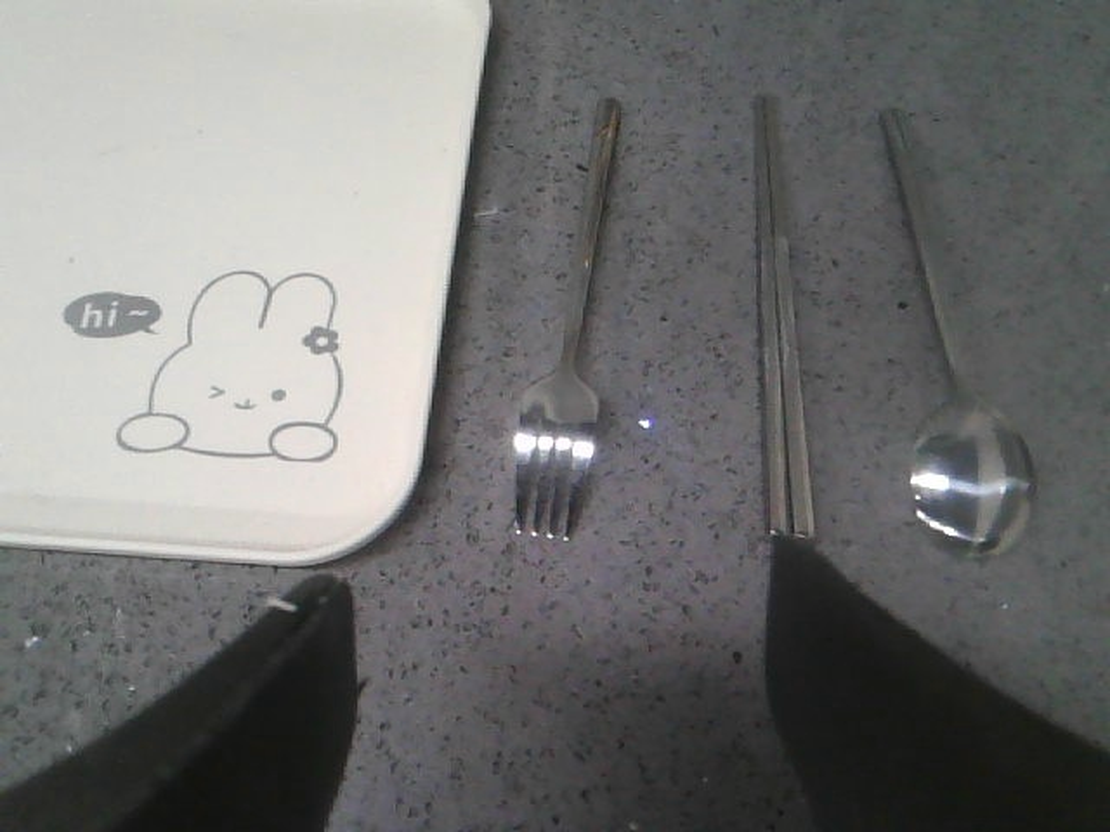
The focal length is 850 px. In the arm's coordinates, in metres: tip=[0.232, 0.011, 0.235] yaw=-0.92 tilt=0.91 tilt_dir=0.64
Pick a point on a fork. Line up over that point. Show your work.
Fork: pixel (552, 441)
Where the gripper would land: (567, 772)
Gap right in the picture ≈ -0.002 m
Gap up in the picture ≈ 0.095 m
Picture right, in the arm's axes = (cos(yaw), sin(yaw)) = (cos(-0.92), sin(-0.92)) = (0.606, -0.796)
Picture up, in the arm's axes = (-sin(yaw), cos(yaw)) = (0.796, 0.606)
Move = gap right × picture right + gap up × picture up = -0.002 × (0.606, -0.796) + 0.095 × (0.796, 0.606) = (0.074, 0.059) m
Goal = tip + move = (0.232, 0.011) + (0.074, 0.059) = (0.306, 0.070) m
Distance to move = √(0.074² + 0.059²) = 0.095 m
Already lined up (within 0.02 m)? 0.095 ≥ 0.02, so no
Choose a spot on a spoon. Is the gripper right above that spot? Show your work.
Spoon: pixel (973, 484)
Where the gripper would land: (567, 772)
Gap right in the picture ≈ 0.126 m
Gap up in the picture ≈ 0.079 m
Picture right, in the arm's axes = (cos(yaw), sin(yaw)) = (cos(-0.92), sin(-0.92)) = (0.606, -0.796)
Picture up, in the arm's axes = (-sin(yaw), cos(yaw)) = (0.796, 0.606)
Move = gap right × picture right + gap up × picture up = 0.126 × (0.606, -0.796) + 0.079 × (0.796, 0.606) = (0.139, -0.052) m
Goal = tip + move = (0.232, 0.011) + (0.139, -0.052) = (0.371, -0.041) m
Distance to move = √(0.139² + (-0.052)²) = 0.148 m
Lined up (within 0.02 m)? 0.148 ≥ 0.02, so no
